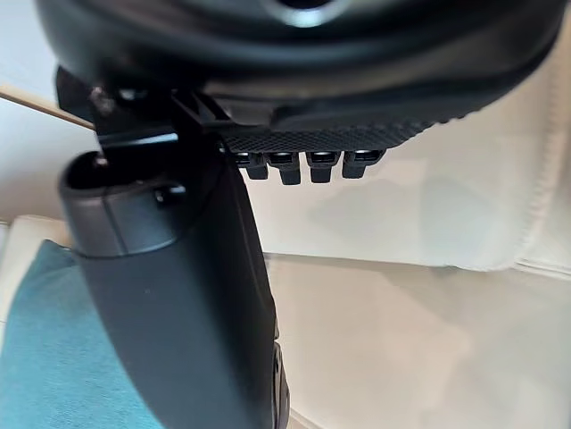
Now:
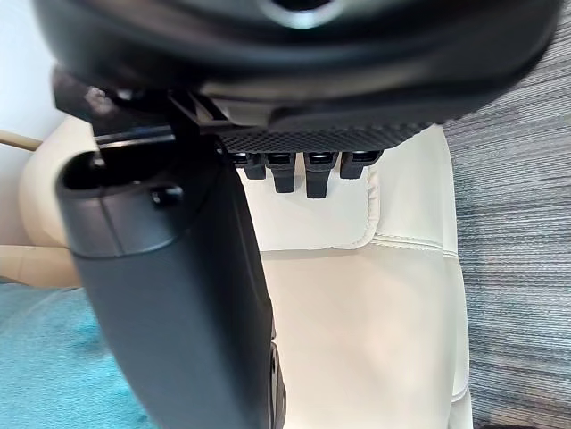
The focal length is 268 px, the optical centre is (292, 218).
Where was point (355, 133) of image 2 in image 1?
on the gripper
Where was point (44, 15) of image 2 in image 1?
on the gripper
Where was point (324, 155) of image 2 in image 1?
on the gripper
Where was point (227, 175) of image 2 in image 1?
on the gripper
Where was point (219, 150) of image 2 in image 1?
on the gripper
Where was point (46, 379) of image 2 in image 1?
hidden
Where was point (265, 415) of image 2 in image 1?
on the gripper
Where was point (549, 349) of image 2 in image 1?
out of view
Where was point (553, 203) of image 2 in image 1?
out of view
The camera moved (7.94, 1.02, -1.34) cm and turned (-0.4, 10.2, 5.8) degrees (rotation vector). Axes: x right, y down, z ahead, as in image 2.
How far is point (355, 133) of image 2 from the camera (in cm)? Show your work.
In image 1: it moves with the camera, so can't triangulate
Depth by eye ≈ 7.5 cm
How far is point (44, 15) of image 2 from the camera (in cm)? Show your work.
In image 1: it moves with the camera, so can't triangulate
Depth by eye ≈ 3.8 cm
